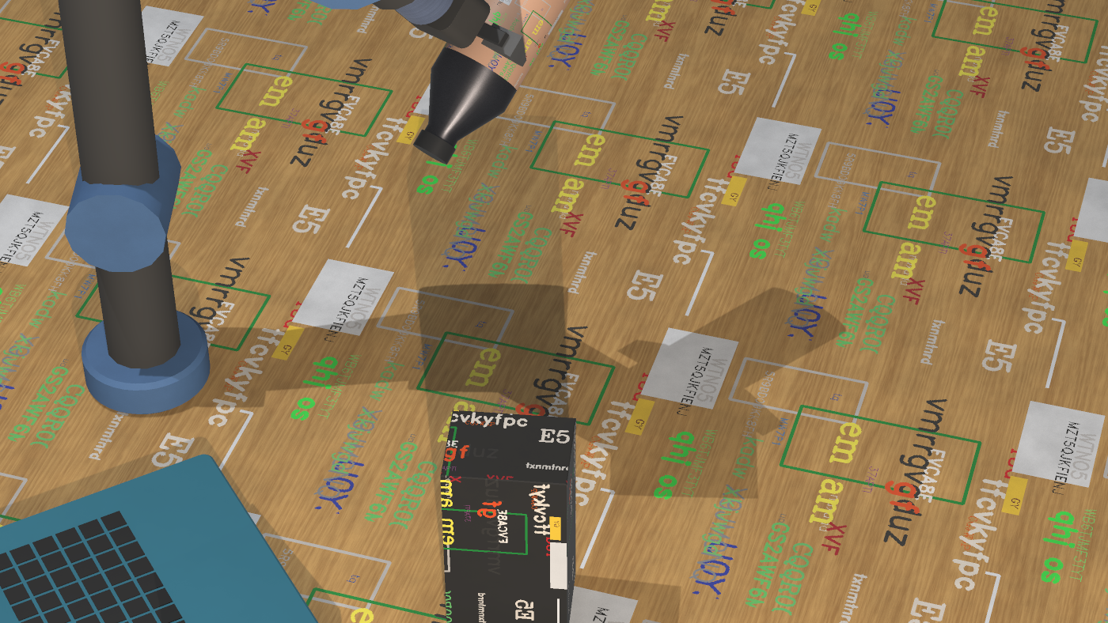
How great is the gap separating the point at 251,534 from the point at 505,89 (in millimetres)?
411

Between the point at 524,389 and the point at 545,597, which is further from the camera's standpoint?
the point at 524,389

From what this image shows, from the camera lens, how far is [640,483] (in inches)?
86.36

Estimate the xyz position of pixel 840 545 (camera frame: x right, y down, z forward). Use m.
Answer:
(0.226, 0.185, 2.141)

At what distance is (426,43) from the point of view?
2.654 meters

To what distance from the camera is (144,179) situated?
2.127m

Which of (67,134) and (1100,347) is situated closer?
(1100,347)

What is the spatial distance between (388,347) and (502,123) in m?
0.329

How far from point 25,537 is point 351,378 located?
315 millimetres

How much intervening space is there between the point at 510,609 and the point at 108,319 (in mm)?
436

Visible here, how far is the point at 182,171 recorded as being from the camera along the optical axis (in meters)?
2.502

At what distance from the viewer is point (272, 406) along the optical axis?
7.426 ft

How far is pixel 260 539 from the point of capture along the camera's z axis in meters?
2.131

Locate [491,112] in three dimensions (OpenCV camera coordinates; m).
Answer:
(-0.047, -0.150, 2.041)

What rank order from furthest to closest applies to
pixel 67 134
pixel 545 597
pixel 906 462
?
pixel 67 134
pixel 906 462
pixel 545 597

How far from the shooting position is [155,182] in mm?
2143

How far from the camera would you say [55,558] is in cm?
211.5

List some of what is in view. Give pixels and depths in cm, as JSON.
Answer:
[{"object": "box", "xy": [509, 518], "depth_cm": 198.2}]
